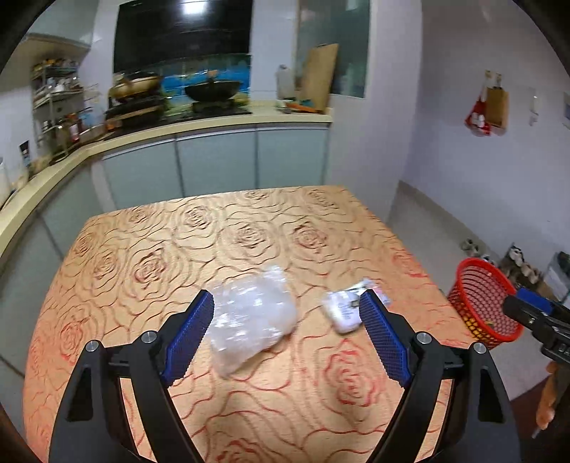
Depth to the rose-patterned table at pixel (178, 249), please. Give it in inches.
It's about 12.6 inches away.
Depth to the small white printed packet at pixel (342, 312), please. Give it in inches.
It's about 8.7 inches away.
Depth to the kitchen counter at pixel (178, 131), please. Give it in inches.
It's about 30.4 inches away.
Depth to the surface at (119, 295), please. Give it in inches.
It's about 9.3 inches away.
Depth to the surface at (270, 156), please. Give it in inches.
It's about 39.5 inches away.
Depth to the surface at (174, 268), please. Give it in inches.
It's about 11.3 inches away.
